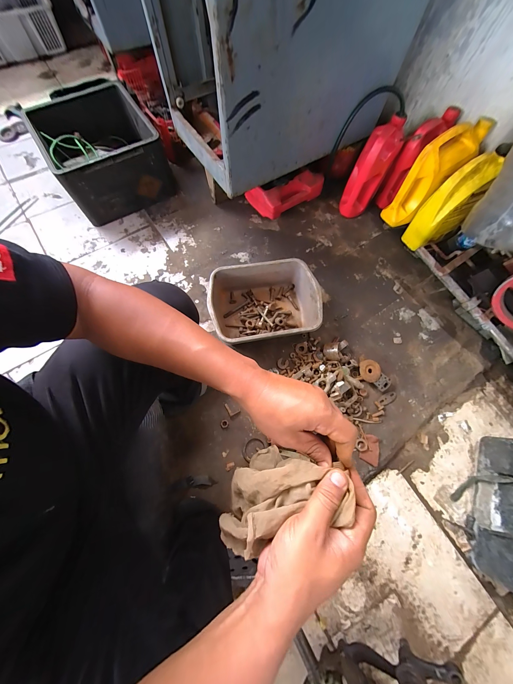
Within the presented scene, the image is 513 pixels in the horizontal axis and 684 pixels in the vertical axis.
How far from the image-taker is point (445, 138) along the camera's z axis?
65.8cm

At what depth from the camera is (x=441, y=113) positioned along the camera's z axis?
72.7 cm

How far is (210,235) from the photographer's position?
0.92 meters

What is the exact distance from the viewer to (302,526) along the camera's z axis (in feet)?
0.67

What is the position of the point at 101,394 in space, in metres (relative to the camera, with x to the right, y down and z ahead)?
(-0.223, 0.075, 0.334)

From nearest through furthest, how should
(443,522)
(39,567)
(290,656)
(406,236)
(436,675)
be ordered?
(39,567) < (436,675) < (290,656) < (443,522) < (406,236)

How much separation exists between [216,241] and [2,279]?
0.81 metres

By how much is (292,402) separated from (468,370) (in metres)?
0.82

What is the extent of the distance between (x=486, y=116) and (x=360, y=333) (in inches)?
27.27

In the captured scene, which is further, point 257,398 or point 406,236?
point 406,236

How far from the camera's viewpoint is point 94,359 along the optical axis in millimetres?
329

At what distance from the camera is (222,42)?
0.43 m

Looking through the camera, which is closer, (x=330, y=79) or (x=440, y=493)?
(x=330, y=79)

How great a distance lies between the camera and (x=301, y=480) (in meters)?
0.23

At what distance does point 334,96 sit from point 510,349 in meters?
0.87

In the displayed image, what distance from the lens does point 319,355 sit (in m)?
0.76

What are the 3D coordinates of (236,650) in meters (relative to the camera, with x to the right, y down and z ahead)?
(-0.015, 0.238, 0.179)

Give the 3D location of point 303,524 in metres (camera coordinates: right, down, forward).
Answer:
(0.041, 0.161, 0.205)

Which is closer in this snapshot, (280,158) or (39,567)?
(39,567)

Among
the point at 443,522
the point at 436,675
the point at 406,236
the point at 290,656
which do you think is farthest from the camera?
the point at 406,236

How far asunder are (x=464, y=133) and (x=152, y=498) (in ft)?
4.06

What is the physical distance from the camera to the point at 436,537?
632 millimetres

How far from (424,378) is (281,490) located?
28.39 inches
